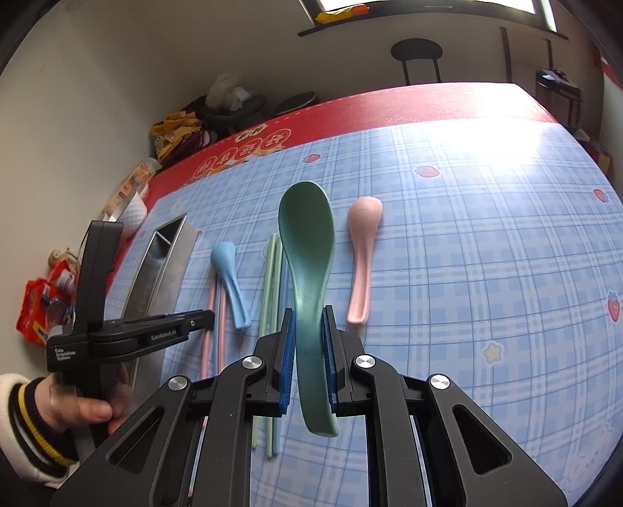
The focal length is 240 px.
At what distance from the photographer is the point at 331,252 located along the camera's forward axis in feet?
0.422

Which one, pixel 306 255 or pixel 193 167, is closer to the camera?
pixel 306 255

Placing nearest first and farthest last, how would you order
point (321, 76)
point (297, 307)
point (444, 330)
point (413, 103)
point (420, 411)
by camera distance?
point (420, 411) < point (297, 307) < point (444, 330) < point (413, 103) < point (321, 76)

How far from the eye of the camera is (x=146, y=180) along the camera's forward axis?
0.781 metres

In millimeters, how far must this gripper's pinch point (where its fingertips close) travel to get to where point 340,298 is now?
82

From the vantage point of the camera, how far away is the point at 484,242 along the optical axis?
0.174 metres

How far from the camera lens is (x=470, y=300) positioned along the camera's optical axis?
0.156m

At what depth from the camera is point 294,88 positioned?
40.66 inches

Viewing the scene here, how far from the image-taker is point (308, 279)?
127 millimetres

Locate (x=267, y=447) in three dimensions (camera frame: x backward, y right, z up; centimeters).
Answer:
(-14.7, -3.2, -15.0)

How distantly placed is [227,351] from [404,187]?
0.847 feet

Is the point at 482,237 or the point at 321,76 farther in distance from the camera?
the point at 321,76

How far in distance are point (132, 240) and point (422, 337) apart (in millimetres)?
672

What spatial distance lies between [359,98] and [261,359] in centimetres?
54.9

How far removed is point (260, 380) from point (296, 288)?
0.060 m

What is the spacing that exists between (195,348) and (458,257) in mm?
282

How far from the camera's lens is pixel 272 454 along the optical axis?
0.477 ft

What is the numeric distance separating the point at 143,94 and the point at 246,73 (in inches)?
22.39

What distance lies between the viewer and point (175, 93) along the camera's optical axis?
39.21 inches

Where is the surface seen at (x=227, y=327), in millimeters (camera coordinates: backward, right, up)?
(-237, -84, -73)

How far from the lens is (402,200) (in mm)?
238

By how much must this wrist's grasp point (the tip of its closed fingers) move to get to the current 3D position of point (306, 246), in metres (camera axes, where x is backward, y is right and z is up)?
(-0.006, -0.001, 0.043)

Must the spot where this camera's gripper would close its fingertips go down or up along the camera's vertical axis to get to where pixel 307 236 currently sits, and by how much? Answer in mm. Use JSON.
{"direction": "up", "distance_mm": 49}

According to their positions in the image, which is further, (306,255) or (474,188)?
(474,188)

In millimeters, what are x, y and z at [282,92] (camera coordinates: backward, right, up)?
(-1059, -130, 888)

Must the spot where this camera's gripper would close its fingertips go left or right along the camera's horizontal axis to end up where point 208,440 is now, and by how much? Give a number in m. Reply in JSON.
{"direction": "left", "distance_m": 0.026}

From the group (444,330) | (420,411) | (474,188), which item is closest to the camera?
(420,411)
